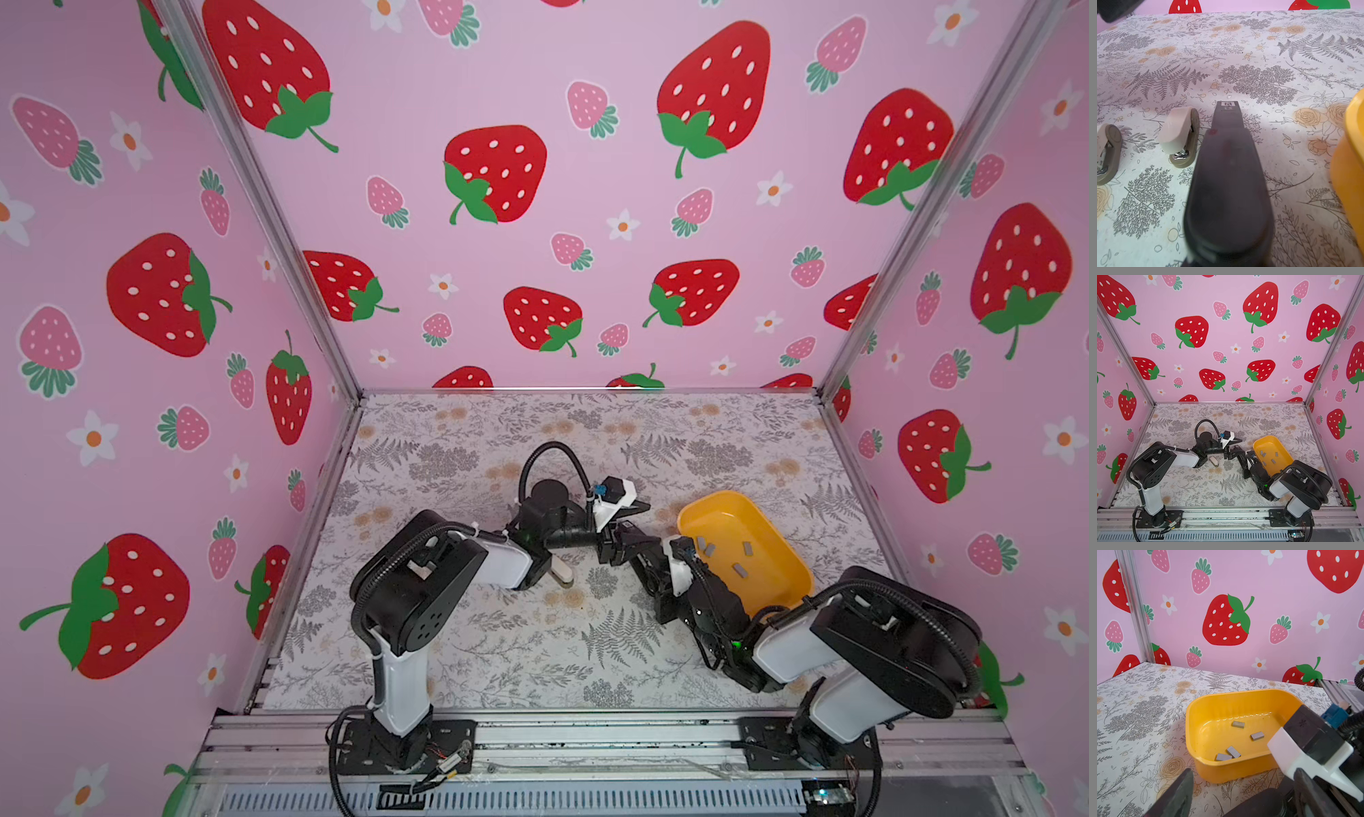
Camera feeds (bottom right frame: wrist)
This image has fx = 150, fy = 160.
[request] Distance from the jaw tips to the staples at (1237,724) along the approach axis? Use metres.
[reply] Around 0.210 metres to go.
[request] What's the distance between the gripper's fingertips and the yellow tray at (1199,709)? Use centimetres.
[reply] 23.9 centimetres from the fingertips.
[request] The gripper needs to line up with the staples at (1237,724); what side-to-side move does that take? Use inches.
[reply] Something like 0.5 inches left.
